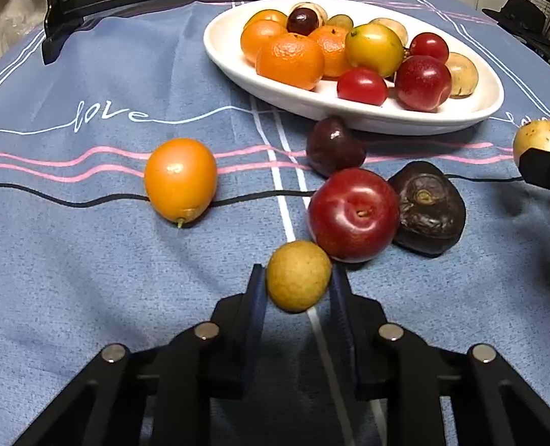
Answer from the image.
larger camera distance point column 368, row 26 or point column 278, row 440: point column 368, row 26
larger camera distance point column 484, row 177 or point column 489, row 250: point column 484, row 177
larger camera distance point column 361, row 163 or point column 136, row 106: point column 136, row 106
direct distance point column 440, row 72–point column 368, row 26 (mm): 57
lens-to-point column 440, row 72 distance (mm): 167
